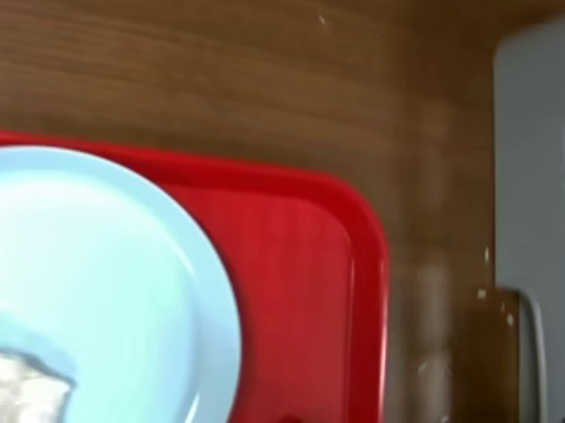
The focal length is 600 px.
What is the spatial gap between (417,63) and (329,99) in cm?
6.8

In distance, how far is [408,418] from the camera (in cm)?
34.8

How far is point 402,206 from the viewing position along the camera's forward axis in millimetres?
362

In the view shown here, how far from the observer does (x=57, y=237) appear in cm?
27.9

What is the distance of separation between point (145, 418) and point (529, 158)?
266 millimetres

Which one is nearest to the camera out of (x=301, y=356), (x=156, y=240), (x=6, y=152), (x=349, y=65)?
(x=6, y=152)

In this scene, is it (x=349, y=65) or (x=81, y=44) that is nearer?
(x=81, y=44)

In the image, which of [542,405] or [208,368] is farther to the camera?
[542,405]

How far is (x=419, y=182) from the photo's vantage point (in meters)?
0.369

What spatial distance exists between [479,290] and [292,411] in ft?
0.476

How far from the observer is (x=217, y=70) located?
1.070 feet

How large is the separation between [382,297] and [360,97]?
0.119m

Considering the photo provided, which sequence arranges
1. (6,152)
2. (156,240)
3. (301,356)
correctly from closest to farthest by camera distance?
(6,152), (156,240), (301,356)

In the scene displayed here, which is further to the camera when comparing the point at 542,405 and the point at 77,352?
the point at 542,405

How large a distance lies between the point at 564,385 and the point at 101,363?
0.825 feet

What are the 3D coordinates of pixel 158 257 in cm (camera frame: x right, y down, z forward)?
(-6.2, 2.3, 29.6)

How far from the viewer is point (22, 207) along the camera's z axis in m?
0.273

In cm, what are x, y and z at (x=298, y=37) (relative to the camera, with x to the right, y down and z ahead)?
(0.9, -10.0, 34.7)

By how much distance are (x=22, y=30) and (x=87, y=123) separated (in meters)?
0.054

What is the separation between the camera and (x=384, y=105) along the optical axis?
36.5 cm

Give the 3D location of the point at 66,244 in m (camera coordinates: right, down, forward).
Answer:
(-0.103, 0.016, 0.281)

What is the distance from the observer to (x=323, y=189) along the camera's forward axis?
12.95 inches

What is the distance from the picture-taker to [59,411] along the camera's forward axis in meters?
0.272
